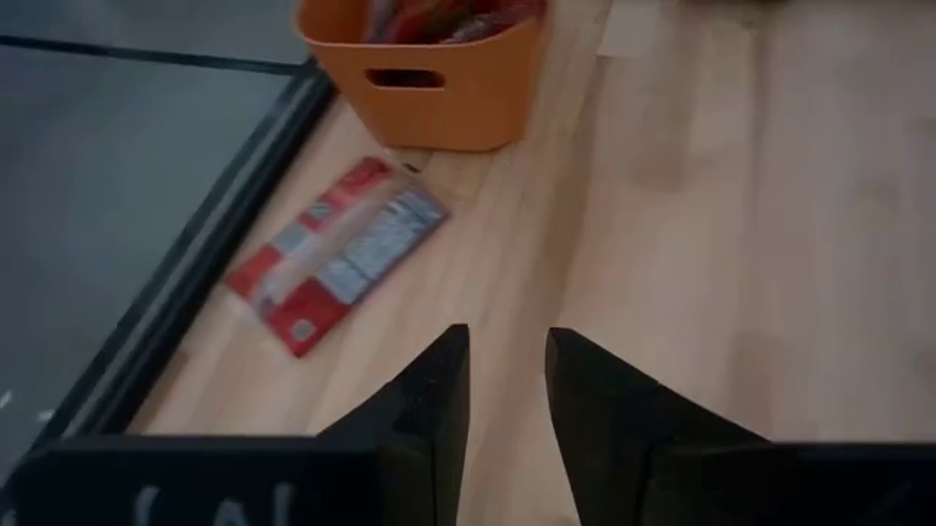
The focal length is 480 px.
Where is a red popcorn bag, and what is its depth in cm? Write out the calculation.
Pixel: (319, 265)
Endpoints: (262, 318), (410, 178)
Size in the image = √((410 - 262)² + (318 - 178)²) = 204 px
Actual size ≈ 15.9 cm
Distance = focal length × actual size / size in the image = 480 × 15.9 / 204 = 37.4 cm
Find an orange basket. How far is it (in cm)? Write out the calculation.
Pixel: (465, 114)
Endpoints: (331, 75), (537, 75)
Size in the image = 537 - 331 = 206 px
Actual size ≈ 15.7 cm
Distance = focal length × actual size / size in the image = 480 × 15.7 / 206 = 36.6 cm
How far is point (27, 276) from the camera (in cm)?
160.1
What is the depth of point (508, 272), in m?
0.349
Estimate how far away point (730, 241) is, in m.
0.335
